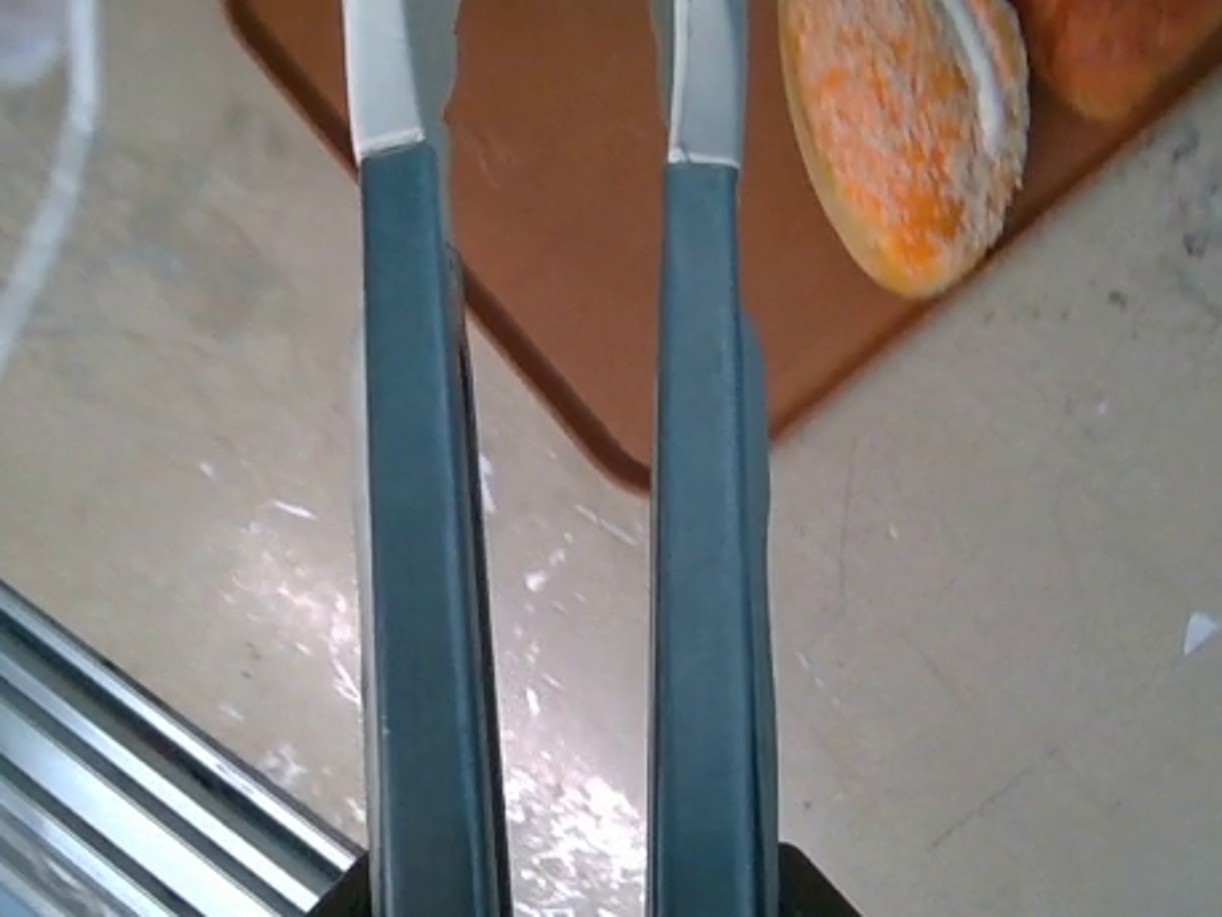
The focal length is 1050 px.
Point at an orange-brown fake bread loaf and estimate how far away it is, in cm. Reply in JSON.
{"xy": [899, 38], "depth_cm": 28.2}
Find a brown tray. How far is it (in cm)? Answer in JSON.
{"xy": [554, 105], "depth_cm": 35.8}
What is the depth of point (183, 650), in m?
0.416
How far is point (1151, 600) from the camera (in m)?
0.330
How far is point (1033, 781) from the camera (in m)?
0.343
